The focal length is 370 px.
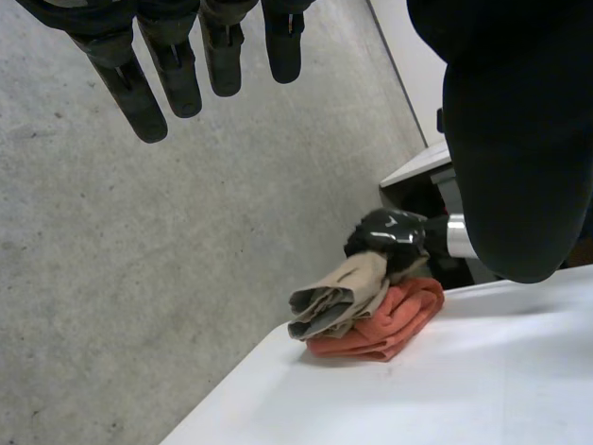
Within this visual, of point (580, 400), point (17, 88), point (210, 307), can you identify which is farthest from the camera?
point (210, 307)

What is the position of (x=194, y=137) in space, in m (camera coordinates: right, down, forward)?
(-0.248, -0.208, 0.907)

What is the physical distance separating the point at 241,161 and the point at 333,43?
110.8 centimetres

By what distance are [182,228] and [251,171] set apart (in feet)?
1.011

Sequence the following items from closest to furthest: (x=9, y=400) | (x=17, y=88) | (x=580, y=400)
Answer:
(x=580, y=400) → (x=9, y=400) → (x=17, y=88)

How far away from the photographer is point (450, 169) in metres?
1.545

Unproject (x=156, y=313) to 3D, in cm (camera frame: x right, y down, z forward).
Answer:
(-26.5, 17.2, 69.7)

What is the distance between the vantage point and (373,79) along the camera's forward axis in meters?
2.118

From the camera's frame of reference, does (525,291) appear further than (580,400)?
Yes

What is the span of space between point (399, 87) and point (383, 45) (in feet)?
0.969

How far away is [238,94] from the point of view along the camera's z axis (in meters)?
1.093

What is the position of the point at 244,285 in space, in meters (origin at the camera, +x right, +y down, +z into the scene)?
(-0.126, 0.153, 0.893)

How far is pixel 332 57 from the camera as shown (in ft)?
5.732

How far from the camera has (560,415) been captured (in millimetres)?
348

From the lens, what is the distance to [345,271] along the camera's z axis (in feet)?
1.865

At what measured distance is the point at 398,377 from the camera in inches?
19.98

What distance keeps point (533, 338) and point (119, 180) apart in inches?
28.63

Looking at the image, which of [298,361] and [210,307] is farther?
[210,307]

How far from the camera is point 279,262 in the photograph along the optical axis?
1020 millimetres

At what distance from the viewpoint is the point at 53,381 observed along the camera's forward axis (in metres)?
0.540

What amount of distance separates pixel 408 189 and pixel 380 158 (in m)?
0.231

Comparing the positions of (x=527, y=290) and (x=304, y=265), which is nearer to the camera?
(x=527, y=290)

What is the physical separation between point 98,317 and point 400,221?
0.523 m
